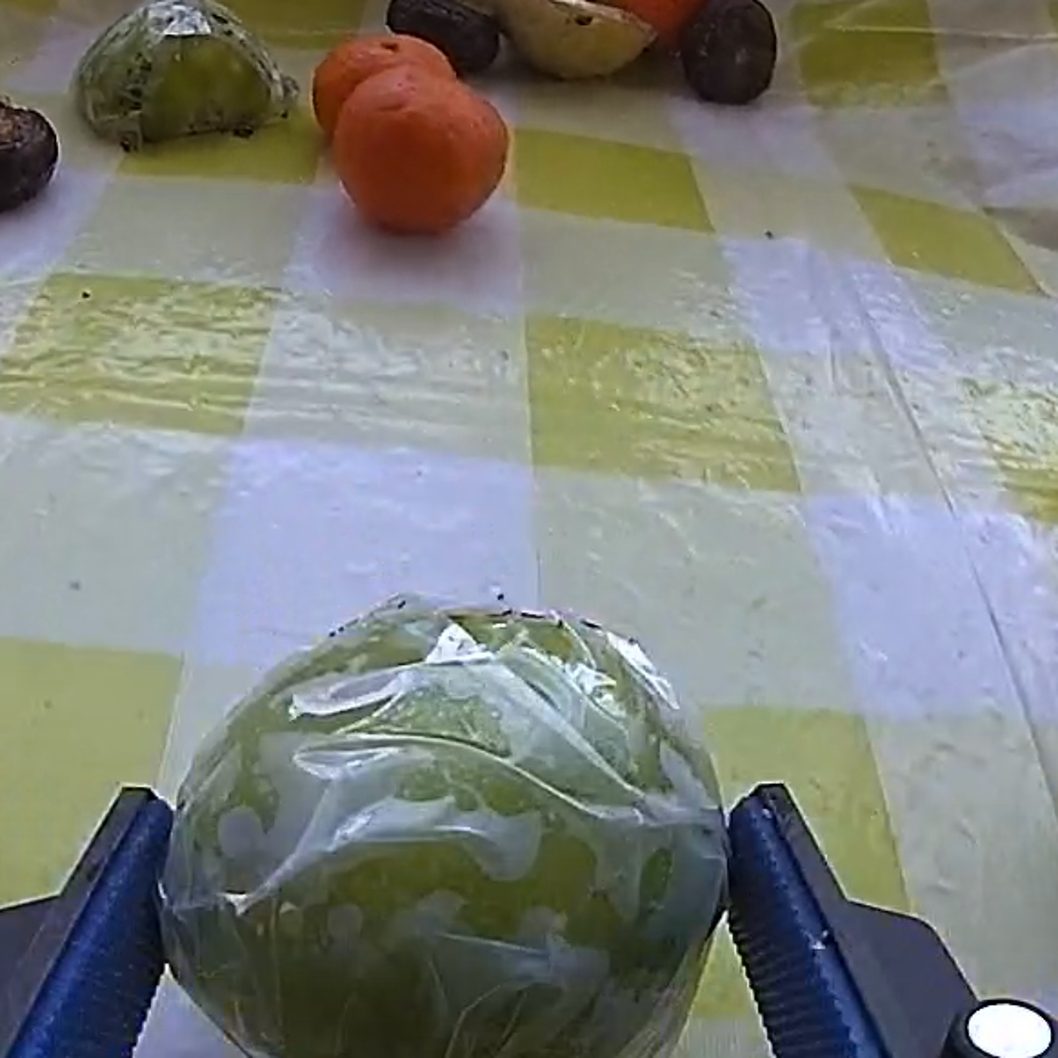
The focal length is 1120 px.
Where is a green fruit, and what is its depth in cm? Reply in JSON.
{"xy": [451, 849], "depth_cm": 9.5}
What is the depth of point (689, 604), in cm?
19.9
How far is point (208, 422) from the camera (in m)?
0.219
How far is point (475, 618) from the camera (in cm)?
11.4
